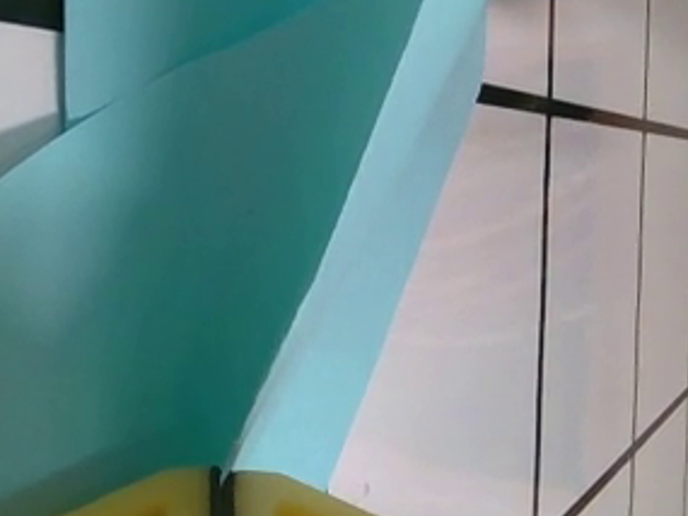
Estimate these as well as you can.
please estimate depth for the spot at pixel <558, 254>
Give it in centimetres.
23.3 cm
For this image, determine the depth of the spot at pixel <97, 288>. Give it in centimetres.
8.8 cm
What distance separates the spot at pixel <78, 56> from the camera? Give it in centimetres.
8.5 cm
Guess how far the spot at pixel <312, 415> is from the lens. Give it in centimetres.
13.4 cm
